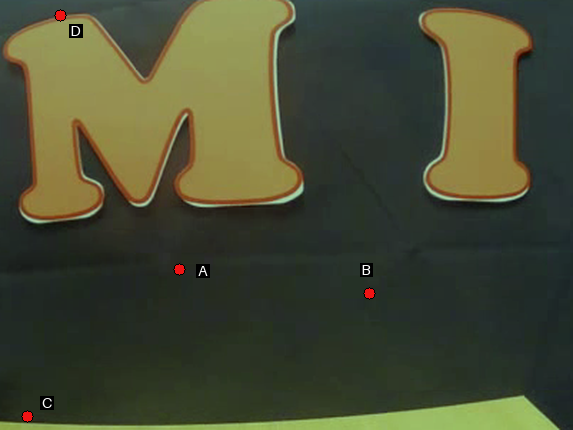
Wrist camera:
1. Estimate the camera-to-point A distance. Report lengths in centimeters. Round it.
approx. 58 centimeters
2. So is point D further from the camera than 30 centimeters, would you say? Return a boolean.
true
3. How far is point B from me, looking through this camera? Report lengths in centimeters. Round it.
approx. 61 centimeters
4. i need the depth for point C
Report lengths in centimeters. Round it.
approx. 62 centimeters
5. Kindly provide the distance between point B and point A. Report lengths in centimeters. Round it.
approx. 26 centimeters
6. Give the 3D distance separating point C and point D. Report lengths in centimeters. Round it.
approx. 71 centimeters
